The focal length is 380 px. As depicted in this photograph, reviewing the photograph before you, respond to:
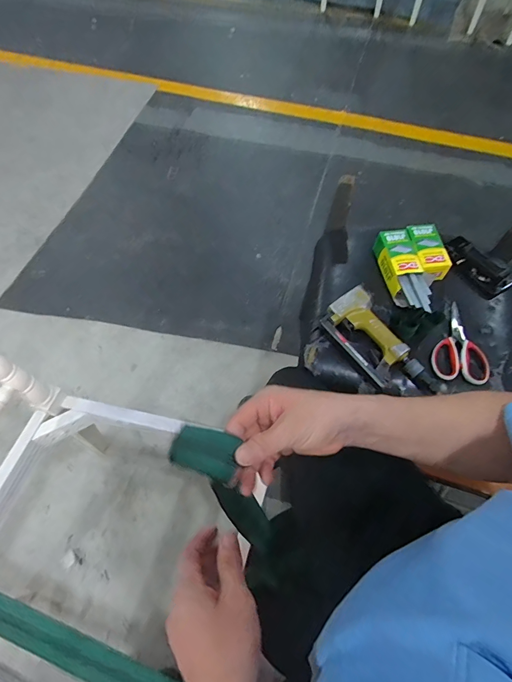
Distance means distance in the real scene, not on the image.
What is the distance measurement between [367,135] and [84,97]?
1487mm

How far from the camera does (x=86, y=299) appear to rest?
1.555 m

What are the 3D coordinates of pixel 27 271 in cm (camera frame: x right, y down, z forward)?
(-90.0, -27.3, 147.6)

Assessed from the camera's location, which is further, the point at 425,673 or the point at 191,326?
the point at 191,326

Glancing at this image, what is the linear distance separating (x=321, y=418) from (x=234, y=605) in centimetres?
18.3

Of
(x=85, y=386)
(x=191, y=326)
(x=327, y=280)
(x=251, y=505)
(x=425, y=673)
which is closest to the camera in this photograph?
(x=425, y=673)

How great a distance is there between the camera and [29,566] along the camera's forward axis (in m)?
0.958

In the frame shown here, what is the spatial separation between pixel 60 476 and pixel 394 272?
104.5 cm

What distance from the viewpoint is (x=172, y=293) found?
1419 mm

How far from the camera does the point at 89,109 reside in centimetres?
199.4

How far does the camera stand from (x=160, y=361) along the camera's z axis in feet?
4.176

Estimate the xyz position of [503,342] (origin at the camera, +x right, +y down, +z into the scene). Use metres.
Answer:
(0.483, 0.002, 0.731)

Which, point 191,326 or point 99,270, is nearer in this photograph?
point 191,326

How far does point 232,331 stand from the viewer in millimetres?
1355

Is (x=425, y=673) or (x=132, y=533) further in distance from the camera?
(x=132, y=533)

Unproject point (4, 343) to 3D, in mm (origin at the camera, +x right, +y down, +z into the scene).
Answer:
(-800, 9, 1195)

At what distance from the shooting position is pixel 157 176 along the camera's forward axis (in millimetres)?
1804

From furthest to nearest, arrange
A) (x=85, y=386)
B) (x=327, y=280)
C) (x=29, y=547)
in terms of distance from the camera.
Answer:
(x=85, y=386) → (x=29, y=547) → (x=327, y=280)

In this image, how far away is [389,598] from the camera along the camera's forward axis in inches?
12.64

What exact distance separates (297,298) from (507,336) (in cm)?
73.6

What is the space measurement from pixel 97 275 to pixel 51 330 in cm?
37.5

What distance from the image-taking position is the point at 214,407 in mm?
1123

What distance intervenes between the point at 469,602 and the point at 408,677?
0.066 meters
